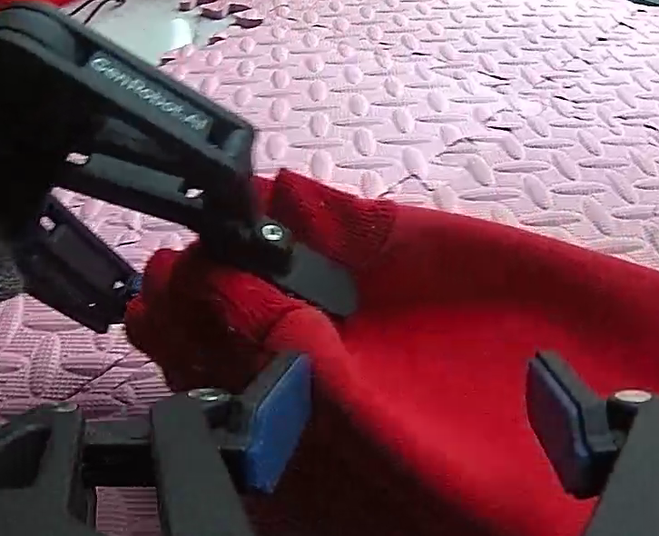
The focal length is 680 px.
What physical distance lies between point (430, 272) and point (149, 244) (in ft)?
0.574

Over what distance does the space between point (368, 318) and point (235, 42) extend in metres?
0.407

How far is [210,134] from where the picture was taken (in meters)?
0.175

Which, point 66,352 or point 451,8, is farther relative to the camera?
point 451,8

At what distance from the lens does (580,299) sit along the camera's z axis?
21.4 centimetres

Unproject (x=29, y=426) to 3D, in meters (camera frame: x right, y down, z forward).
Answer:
(-0.042, 0.023, 0.086)

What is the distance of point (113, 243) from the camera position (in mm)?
348

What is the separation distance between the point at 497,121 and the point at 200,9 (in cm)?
39.2

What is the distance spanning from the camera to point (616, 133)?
414mm

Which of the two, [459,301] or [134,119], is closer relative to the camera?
[134,119]

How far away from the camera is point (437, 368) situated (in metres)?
0.215

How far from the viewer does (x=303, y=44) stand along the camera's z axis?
549 mm

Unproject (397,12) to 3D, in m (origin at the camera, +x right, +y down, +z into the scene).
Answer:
(0.060, -0.239, 0.600)

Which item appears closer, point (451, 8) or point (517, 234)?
point (517, 234)

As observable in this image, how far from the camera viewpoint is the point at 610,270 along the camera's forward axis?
0.213 metres

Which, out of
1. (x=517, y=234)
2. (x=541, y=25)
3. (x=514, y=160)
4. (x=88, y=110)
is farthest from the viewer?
(x=541, y=25)

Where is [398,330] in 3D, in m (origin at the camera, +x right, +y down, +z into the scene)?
(0.023, 0.021, 0.228)

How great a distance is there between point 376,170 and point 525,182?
8.7 centimetres

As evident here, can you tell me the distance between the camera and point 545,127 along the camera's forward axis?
0.421 meters

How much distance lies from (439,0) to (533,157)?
29.5 cm

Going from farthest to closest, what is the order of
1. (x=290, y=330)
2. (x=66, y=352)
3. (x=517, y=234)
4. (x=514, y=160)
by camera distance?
(x=514, y=160) > (x=66, y=352) > (x=517, y=234) > (x=290, y=330)

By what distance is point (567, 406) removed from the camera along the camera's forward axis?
100 millimetres

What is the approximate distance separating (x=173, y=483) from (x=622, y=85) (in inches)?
19.17
